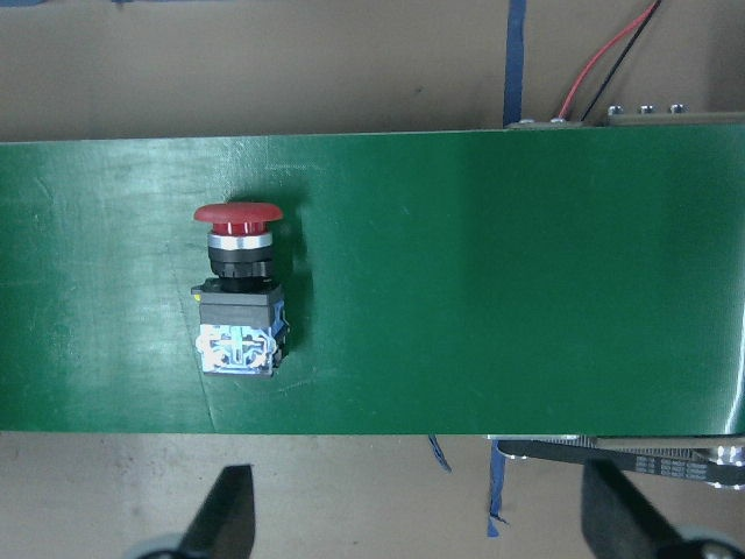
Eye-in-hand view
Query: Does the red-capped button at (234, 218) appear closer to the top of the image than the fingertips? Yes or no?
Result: yes
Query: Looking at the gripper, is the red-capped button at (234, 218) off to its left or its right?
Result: left
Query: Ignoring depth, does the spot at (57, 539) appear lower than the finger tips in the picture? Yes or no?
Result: yes
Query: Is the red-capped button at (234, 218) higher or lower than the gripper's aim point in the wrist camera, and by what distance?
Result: up: 75 mm
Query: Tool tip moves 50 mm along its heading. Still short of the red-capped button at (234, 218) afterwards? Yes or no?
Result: yes
